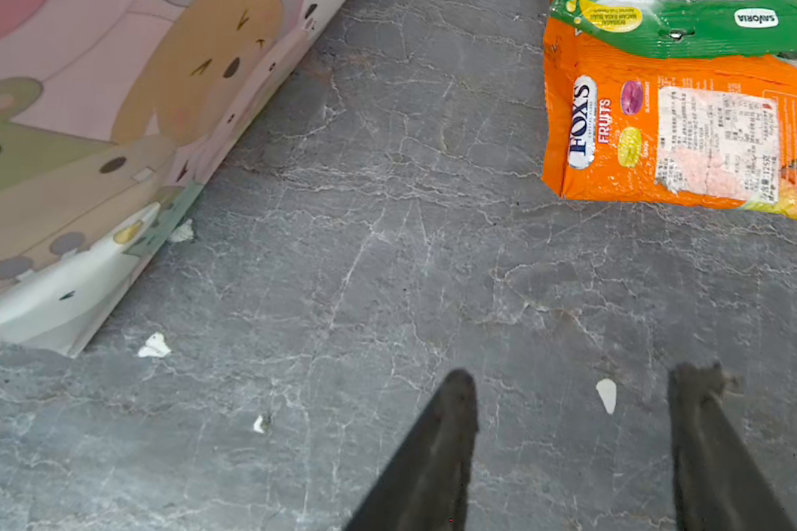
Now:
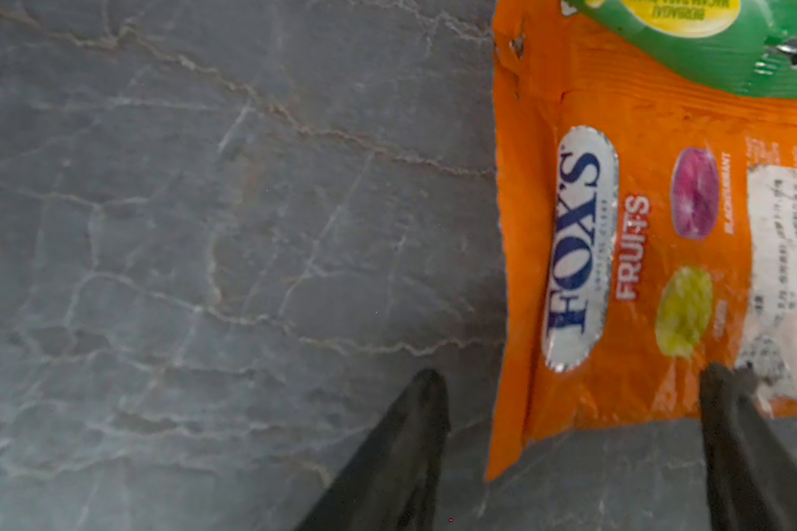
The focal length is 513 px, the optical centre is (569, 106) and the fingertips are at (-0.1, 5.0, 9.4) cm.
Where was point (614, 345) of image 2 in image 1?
[600, 160]
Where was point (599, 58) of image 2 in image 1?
[590, 49]
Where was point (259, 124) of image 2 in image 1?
[456, 88]
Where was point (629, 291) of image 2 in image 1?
[604, 138]
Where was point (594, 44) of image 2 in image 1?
[587, 43]
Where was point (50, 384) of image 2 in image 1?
[395, 171]
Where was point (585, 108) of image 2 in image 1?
[584, 68]
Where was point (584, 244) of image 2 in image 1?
[583, 119]
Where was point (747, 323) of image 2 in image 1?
[658, 151]
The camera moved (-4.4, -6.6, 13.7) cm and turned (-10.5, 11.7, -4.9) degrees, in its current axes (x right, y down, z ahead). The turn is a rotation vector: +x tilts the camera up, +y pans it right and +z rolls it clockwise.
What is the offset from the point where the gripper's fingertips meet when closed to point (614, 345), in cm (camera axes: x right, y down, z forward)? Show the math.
In image 1: (600, 160)
Lens distortion: small
With the camera's turn undone = (600, 160) rotated by (10.5, -11.7, 4.9) degrees = (494, 63)
Parallax in y = 63 - 345 = -282 px
Pixels from centre = 63 - 106 = -43 px
Depth = (focal length * move down - pixels from centre * move ahead) / parallax = (513 * (-6.6) - (-43) * 13.7) / (-282) = (-3385.8 - (-589.1)) / (-282) = -2796.7 / (-282) = 9.9 cm
Right of the camera ≈ 0.9 cm
Down from the camera ≈ 4.3 cm
Offset = (right, down, depth) - fingertips = (0.9, 4.3, 9.9) - (-0.1, 5.0, 9.4) = (1.0, -0.7, 0.5) cm
Between the fingers? maybe
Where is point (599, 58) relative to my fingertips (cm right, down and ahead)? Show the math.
In image 1: (590, 49)
Lens distortion: small
With the camera's turn undone = (590, 49) rotated by (10.5, -11.7, 4.9) degrees = (492, -53)
Parallax in y = -53 - 58 = -111 px
Pixels from centre = -53 - 106 = -159 px
Depth = (focal length * move down - pixels from centre * move ahead) / parallax = (513 * (-6.6) - (-159) * 13.7) / (-111) = (-3385.8 - (-2178.3)) / (-111) = -1207.5 / (-111) = 10.9 cm
Right of the camera = (x - centre x) * depth / focal length = (599 - 569) * 10.9 / 513 = 0.6 cm
Down from the camera = (y - centre y) * depth / focal length = (58 - 106) * 10.9 / 513 = -1.0 cm
Offset = (right, down, depth) - fingertips = (0.6, -1.0, 10.9) - (-0.1, 5.0, 9.4) = (0.7, -6.0, 1.5) cm
Between the fingers? no
